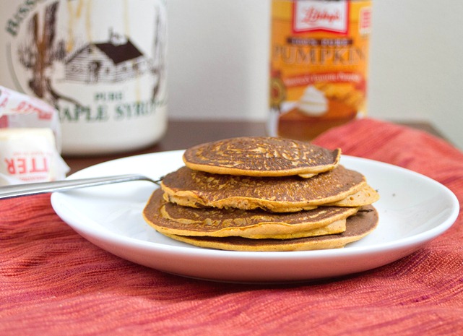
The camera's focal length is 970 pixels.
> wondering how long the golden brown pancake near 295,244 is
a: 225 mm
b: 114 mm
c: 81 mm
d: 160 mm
b
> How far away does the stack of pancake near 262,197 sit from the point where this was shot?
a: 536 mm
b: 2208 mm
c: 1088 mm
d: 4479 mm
a
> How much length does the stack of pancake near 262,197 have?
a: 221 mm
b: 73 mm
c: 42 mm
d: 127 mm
d
